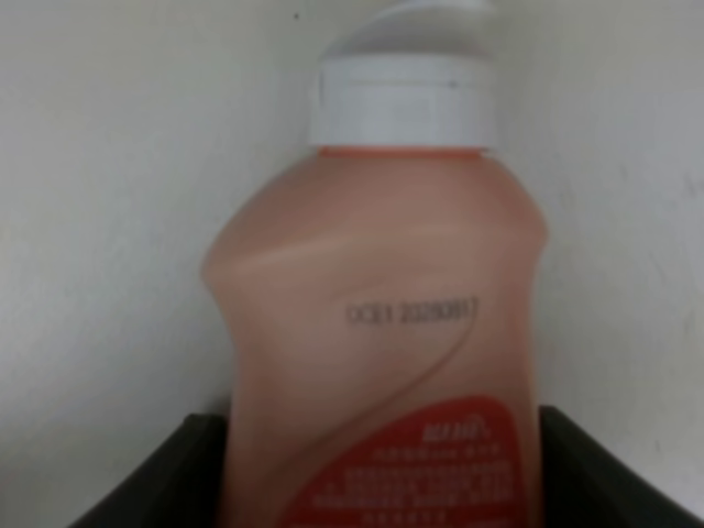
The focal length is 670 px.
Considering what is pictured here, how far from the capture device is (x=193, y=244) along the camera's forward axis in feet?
0.367

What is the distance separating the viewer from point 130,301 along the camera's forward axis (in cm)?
11.3

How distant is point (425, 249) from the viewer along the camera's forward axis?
8.3 centimetres

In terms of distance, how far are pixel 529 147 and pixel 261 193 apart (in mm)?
46

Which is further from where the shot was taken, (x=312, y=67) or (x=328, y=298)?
(x=312, y=67)

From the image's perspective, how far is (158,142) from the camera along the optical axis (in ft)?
0.357

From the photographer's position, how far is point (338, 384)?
86 millimetres

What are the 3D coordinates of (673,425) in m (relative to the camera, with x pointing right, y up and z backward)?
(0.056, -0.028, -0.120)

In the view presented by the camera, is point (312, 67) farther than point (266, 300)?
Yes

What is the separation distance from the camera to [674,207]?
4.48 inches

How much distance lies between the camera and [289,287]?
86mm

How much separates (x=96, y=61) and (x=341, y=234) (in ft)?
0.176

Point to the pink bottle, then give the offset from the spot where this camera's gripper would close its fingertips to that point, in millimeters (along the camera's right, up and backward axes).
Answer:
(378, 362), offset (-1, 18, 38)

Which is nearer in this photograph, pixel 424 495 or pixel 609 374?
pixel 424 495

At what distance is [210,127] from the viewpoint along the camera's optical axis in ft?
0.356

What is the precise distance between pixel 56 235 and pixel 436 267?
6.5cm

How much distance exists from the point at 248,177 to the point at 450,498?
5.9 centimetres

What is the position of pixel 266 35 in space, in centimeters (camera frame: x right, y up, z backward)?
(-1.4, 3.7, -10.7)
